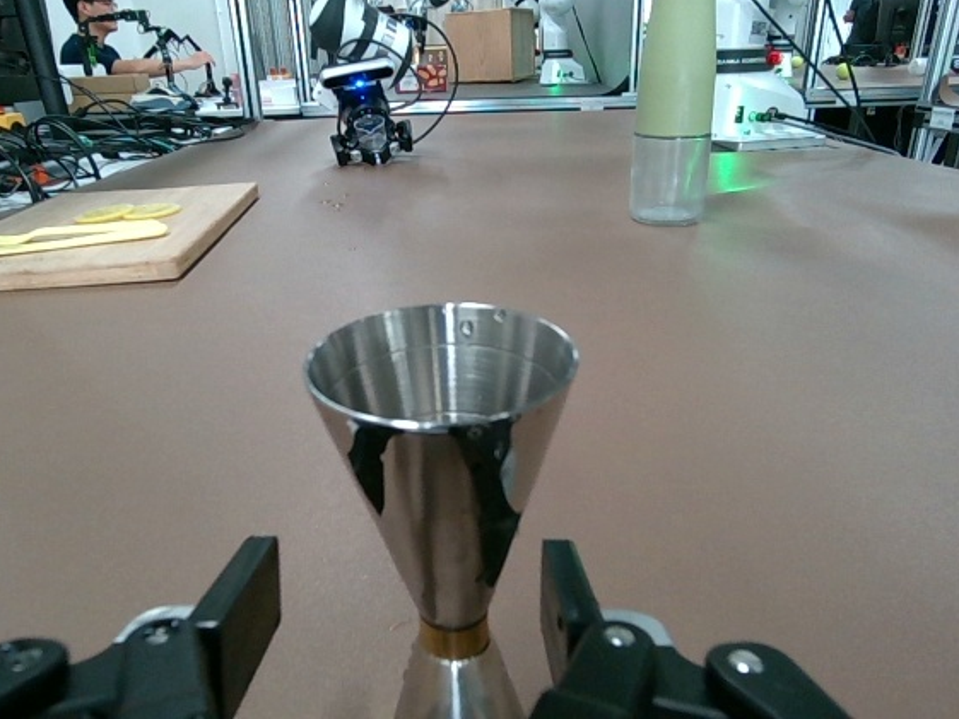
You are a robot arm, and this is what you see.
Tell the distance of the fingers tips to the jigger. Report lengths in cm. A rough figure will do. Don't use digits. -> six centimetres
